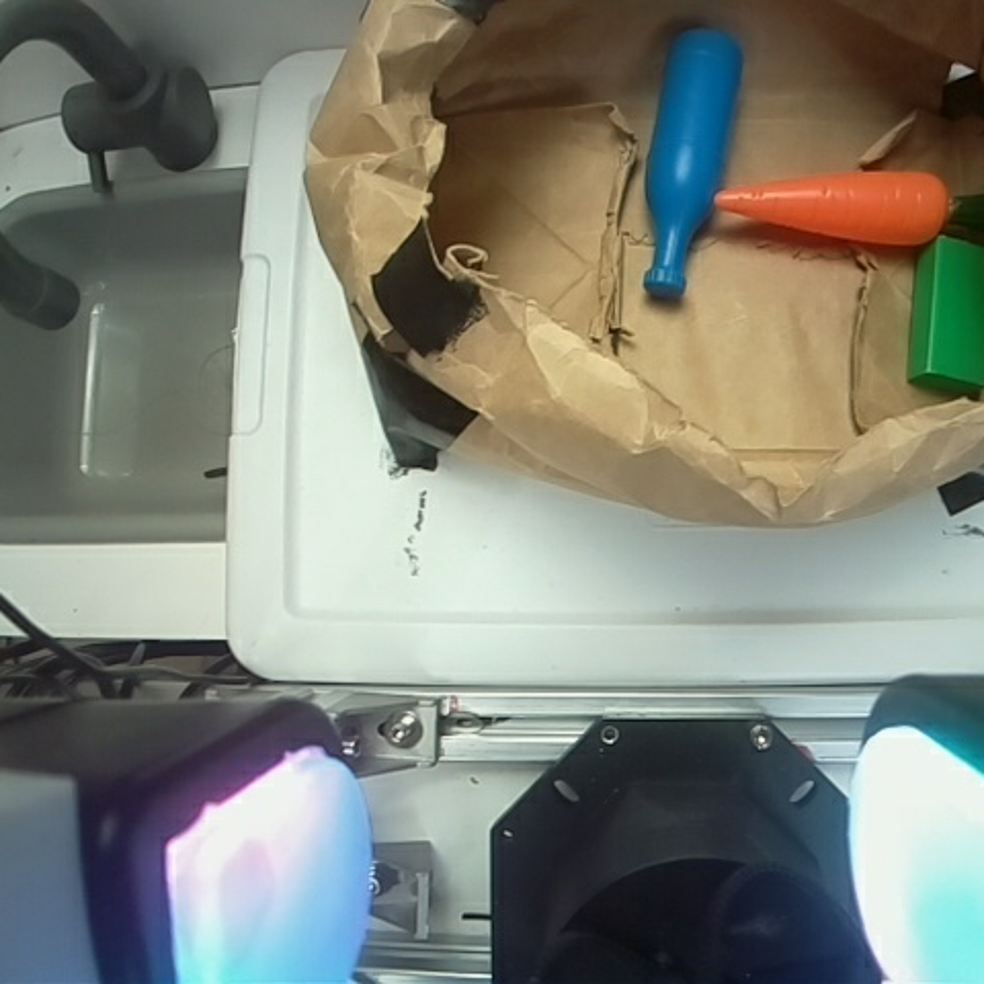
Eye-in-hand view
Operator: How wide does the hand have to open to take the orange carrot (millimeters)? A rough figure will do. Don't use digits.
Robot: Twenty-four millimetres
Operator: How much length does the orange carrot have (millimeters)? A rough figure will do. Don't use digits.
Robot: Ninety-three millimetres
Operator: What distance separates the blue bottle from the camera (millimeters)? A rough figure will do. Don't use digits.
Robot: Two hundred sixty-nine millimetres
